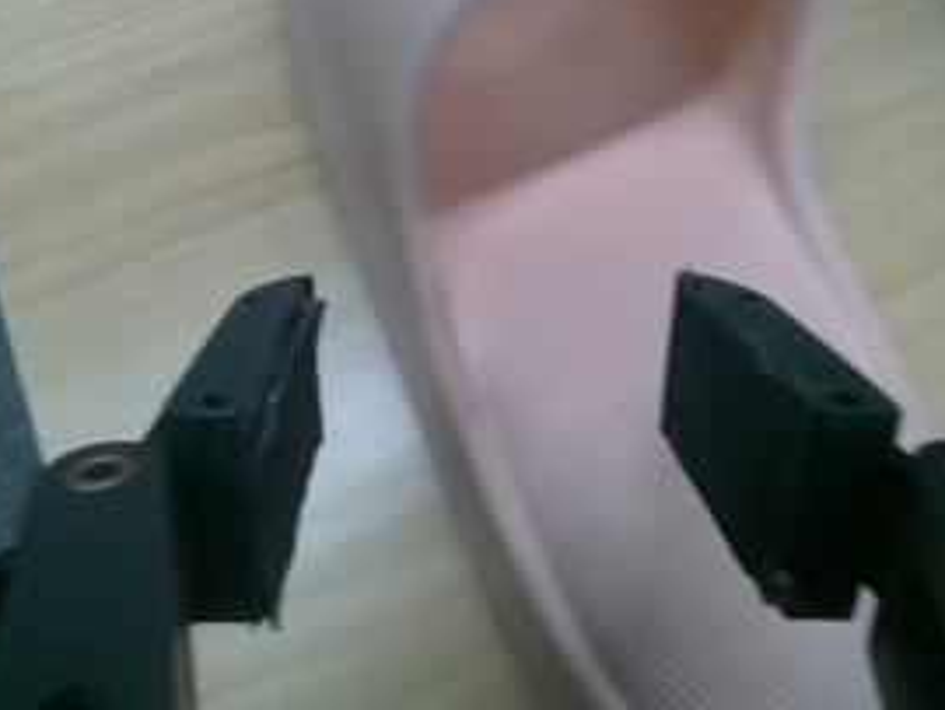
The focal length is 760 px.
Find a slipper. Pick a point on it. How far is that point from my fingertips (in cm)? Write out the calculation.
Where the fingertips would meet: at (481, 341), depth ≈ 11.4 cm
Slipper: at (554, 19), depth ≈ 18.5 cm
Ahead = object depth - fingertip depth = 18.5 - 11.4 = 7.1 cm
Right of the fingertips ≈ 2.4 cm
Down from the fingertips ≈ -7.4 cm
Straight-line distance = √(ahead² + right² + down²) = √(7.1² + 2.4² + (-7.4)²) = 10.5 cm
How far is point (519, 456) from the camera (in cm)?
16.5
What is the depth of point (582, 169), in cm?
18.5
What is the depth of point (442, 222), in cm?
18.4
